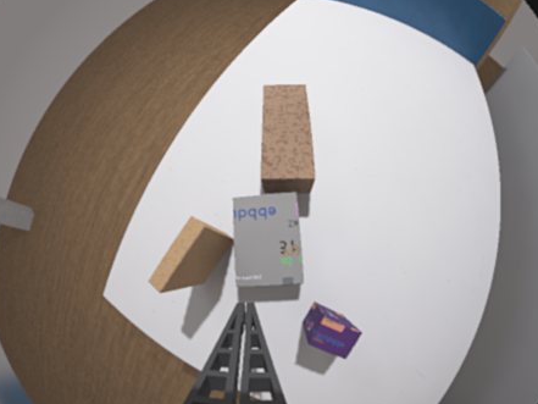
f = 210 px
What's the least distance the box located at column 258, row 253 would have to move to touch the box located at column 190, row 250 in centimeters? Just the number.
0.6
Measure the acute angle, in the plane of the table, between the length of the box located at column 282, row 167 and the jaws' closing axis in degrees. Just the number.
87
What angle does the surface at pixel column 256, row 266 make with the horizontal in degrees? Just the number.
0
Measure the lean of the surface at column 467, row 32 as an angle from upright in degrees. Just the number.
0
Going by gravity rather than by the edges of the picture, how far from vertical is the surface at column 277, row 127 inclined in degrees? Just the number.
90
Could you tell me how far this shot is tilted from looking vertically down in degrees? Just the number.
16
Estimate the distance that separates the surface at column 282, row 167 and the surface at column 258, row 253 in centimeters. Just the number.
9.6
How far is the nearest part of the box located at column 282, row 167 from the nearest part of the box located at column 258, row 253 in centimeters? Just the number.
0.9
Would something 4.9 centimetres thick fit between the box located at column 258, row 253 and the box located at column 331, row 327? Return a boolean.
false
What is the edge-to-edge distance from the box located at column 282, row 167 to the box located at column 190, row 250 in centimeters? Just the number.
7.0
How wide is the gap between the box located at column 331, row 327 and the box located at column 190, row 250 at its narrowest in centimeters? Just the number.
12.4
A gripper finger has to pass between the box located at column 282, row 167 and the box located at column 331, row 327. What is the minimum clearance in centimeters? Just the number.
13.5
